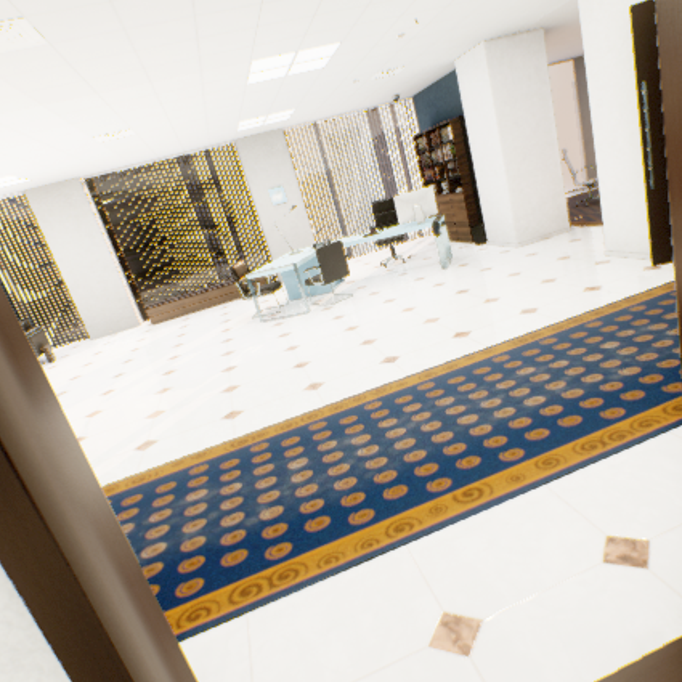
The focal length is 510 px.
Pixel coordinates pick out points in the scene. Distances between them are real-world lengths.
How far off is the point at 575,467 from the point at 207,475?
7.77 ft

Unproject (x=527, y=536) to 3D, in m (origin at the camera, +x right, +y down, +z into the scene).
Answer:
(0.82, 0.86, 2.17)

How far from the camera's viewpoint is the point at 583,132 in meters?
12.2

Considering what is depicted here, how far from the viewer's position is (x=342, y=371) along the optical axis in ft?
15.9

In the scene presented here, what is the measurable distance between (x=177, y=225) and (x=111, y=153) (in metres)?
58.8

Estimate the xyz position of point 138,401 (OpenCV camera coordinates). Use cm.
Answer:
(-218, 68, 575)

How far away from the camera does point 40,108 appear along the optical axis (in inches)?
203

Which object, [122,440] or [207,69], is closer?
[122,440]

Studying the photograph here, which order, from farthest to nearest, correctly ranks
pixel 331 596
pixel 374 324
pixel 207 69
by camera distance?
pixel 374 324 → pixel 207 69 → pixel 331 596

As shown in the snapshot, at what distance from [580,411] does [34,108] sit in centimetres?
547

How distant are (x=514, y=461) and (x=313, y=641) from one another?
53.6 inches

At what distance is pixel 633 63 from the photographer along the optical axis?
16.4 ft

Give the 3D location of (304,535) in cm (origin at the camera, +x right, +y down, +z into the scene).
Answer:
(-18, 100, 263)

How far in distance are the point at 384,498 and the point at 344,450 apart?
68 centimetres

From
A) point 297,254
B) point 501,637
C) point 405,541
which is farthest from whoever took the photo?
point 297,254

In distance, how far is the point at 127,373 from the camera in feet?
23.7

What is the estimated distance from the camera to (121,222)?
62.7 meters

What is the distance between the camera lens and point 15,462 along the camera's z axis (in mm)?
776

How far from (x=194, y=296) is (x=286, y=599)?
899 centimetres

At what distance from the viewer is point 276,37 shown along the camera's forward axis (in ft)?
15.8

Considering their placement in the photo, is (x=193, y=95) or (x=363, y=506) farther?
(x=193, y=95)

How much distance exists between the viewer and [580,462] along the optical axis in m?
2.52
